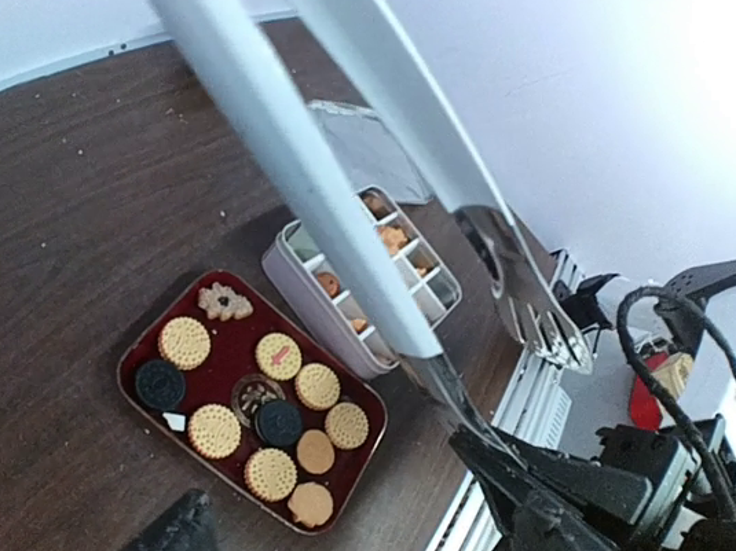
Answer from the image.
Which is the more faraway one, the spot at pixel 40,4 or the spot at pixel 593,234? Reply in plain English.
That's the spot at pixel 593,234.
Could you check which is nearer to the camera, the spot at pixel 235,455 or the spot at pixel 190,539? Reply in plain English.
The spot at pixel 190,539, I think.
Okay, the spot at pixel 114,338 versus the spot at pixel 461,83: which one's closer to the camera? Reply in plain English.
Going with the spot at pixel 114,338.
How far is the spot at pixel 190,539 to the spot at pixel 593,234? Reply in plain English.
I get 94.6cm.
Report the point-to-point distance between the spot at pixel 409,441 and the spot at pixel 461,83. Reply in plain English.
It comes to 69.2cm.
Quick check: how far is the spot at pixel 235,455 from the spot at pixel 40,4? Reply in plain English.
About 53.1cm apart.
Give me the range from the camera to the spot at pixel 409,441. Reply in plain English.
I'd say 49.0cm.
